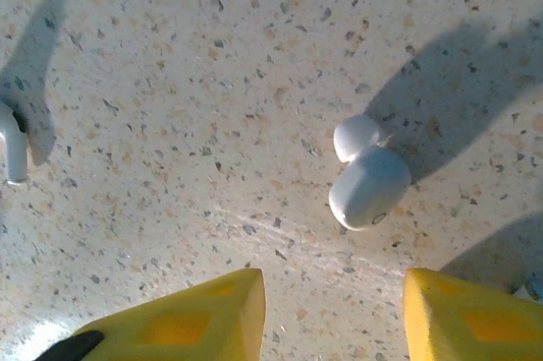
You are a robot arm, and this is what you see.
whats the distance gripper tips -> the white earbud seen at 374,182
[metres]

0.027

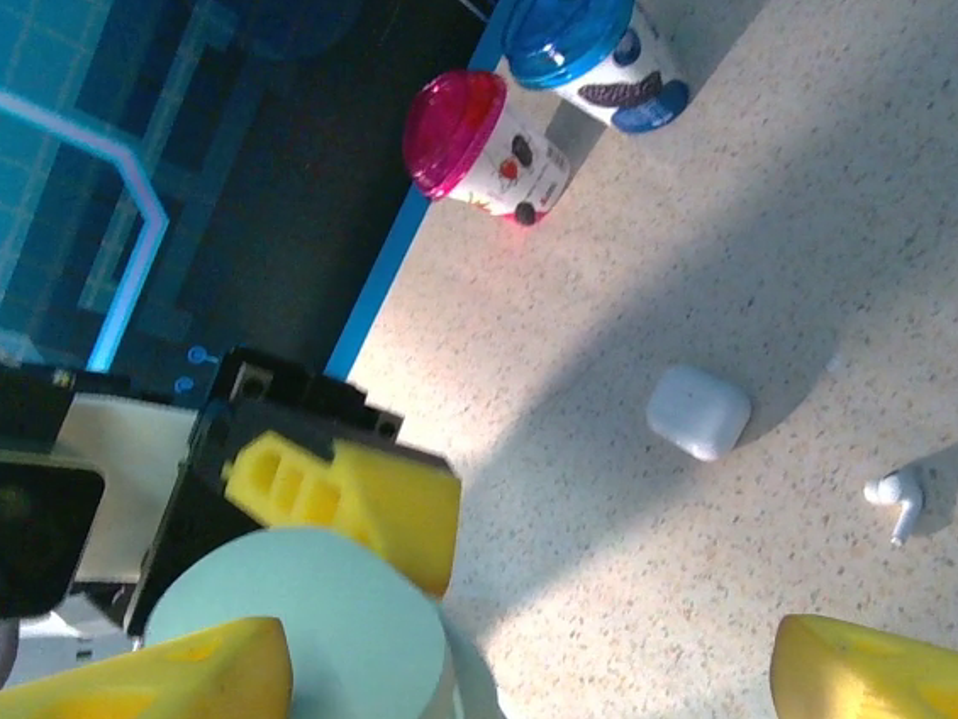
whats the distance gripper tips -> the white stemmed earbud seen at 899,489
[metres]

0.260

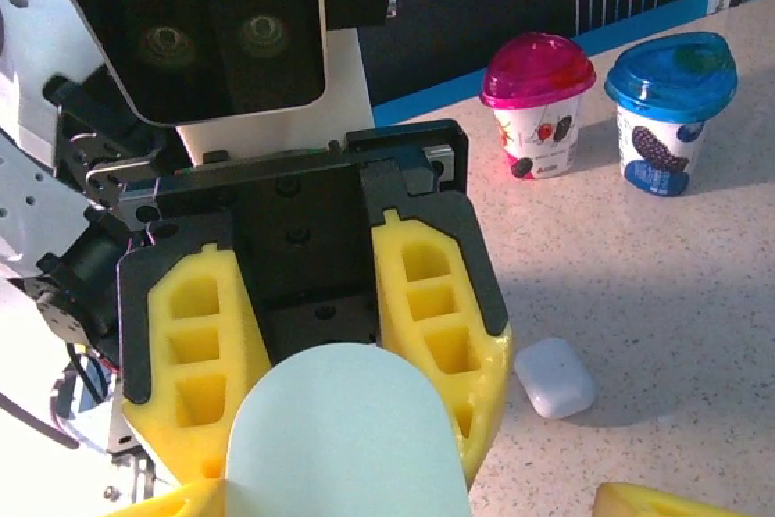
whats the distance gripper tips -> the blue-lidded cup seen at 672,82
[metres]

0.445

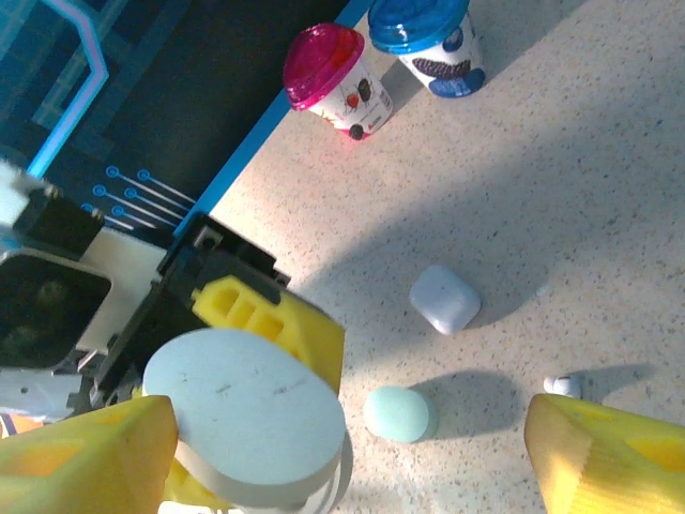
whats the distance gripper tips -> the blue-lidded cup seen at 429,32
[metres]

0.356

